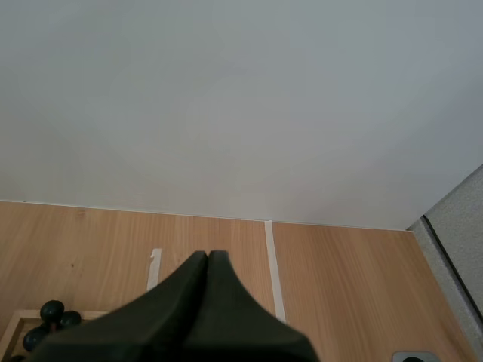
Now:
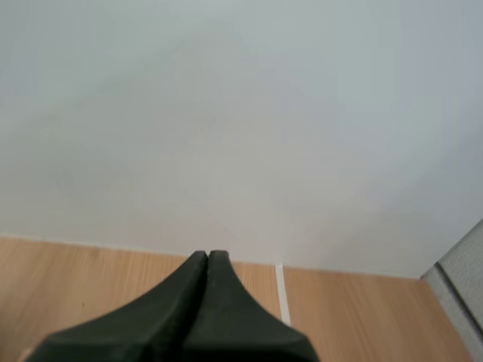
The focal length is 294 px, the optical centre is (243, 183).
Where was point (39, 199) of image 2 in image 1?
[13, 161]
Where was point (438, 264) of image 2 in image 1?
[424, 217]
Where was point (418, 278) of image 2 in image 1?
[404, 230]
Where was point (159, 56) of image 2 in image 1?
out of view
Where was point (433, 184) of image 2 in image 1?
[426, 138]
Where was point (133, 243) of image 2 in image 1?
[119, 203]
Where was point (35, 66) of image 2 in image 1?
out of view
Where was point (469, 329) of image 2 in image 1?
[447, 276]
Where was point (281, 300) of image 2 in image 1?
[269, 255]
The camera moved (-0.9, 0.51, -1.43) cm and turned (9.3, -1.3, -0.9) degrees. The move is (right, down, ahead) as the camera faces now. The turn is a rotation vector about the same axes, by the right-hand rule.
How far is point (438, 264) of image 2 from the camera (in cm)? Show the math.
Match in image 1: (424, 217)
Lens distortion: small
With the camera's turn undone = (424, 217) rotated by (-9.3, 1.3, 0.9) degrees = (439, 271)
Shift in y = 271 - 264 = 7 px, too small to triangulate
Depth ≈ 48.9 cm
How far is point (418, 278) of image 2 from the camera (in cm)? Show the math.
Match in image 1: (404, 230)
Lens distortion: small
With the camera's turn undone = (404, 230) rotated by (-9.3, 1.3, 0.9) degrees = (419, 284)
Shift in y = 284 - 278 = 6 px, too small to triangulate
Depth ≈ 50.8 cm
